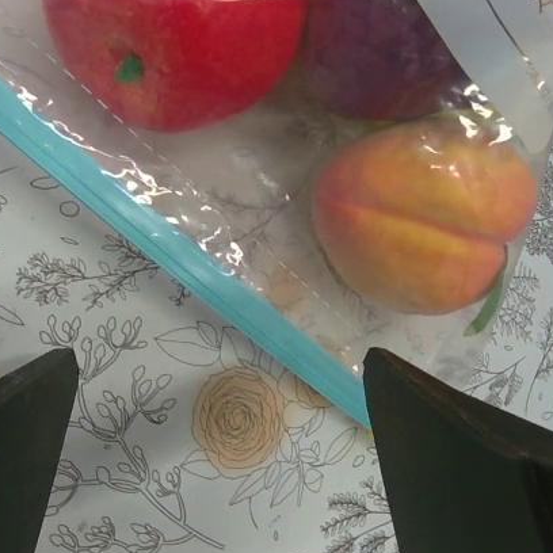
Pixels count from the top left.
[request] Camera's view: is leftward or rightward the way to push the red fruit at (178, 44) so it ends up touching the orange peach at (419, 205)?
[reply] Rightward.
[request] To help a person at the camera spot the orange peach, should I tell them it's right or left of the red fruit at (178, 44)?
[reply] Right.
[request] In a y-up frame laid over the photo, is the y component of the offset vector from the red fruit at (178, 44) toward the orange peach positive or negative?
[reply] Negative.
